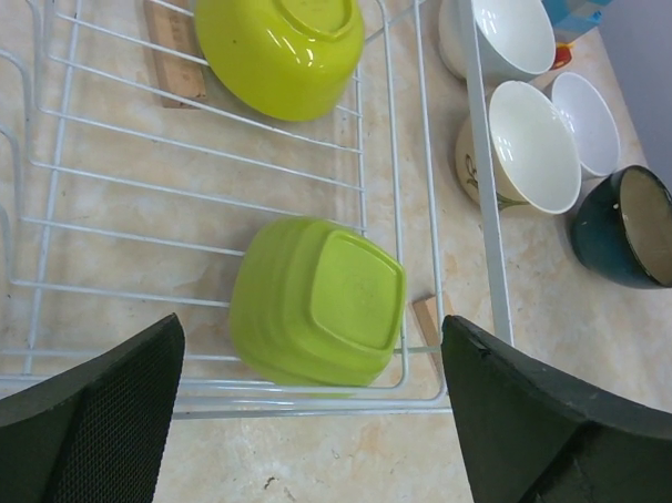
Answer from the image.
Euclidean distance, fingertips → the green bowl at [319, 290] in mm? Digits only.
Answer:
94
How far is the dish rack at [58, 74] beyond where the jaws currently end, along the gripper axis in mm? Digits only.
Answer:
178
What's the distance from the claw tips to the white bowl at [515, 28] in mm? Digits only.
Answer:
446
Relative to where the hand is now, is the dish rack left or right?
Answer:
left
